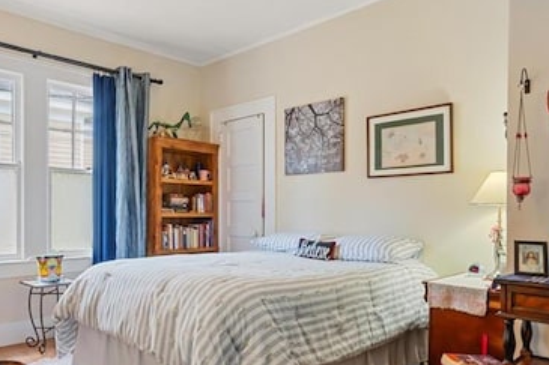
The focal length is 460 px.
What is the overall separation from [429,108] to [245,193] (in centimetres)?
206

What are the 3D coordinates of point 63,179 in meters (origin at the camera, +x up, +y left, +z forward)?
(0.03, 2.03, 4.23)

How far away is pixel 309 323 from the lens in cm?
235

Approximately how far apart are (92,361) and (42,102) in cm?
247

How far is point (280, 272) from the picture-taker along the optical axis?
274 centimetres

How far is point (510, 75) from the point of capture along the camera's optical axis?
8.35 feet

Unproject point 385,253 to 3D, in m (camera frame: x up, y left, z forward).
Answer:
(-0.51, -0.77, 3.34)

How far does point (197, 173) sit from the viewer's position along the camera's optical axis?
5.15 meters

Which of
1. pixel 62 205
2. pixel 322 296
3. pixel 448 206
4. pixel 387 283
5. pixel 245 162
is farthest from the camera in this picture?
pixel 245 162

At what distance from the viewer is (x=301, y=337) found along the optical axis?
2.28m

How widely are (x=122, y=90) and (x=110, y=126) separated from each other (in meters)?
0.37

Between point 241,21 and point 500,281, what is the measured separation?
3.24m

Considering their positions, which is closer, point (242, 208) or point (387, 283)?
point (387, 283)

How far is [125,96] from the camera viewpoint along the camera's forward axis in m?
4.47

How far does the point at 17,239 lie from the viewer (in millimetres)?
3826

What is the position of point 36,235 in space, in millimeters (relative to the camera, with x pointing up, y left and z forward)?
(-476, 2152, 3915)

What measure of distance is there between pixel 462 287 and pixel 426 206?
1086mm

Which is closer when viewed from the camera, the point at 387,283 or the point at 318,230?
the point at 387,283

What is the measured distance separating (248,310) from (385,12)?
2913mm

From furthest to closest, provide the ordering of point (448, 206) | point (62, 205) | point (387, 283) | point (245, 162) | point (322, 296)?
1. point (245, 162)
2. point (62, 205)
3. point (448, 206)
4. point (387, 283)
5. point (322, 296)

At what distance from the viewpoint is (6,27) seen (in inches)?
150

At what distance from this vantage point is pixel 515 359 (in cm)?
236

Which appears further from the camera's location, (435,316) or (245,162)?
(245,162)
